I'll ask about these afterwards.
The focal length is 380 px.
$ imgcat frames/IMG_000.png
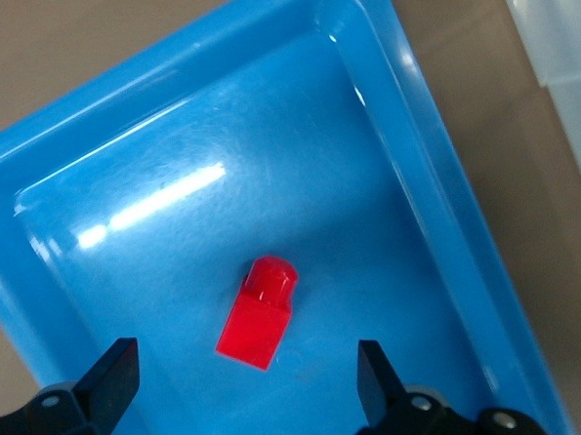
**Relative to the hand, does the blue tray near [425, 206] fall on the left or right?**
Should be right.

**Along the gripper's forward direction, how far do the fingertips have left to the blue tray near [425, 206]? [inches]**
It's 2.4 inches.

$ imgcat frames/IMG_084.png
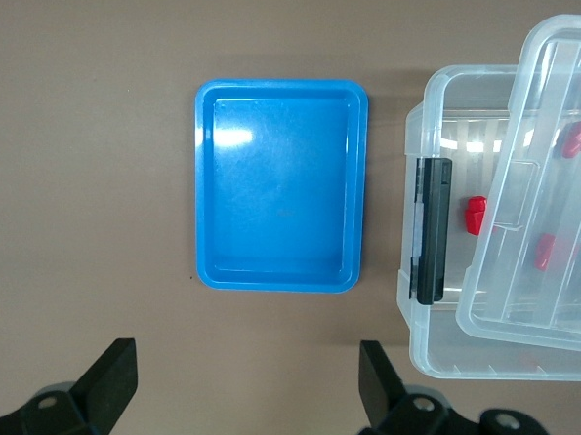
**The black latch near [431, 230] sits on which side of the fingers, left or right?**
Right for the black latch near [431, 230].

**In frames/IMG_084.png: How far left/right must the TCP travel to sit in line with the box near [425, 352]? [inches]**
Estimate: 8.2 inches right.

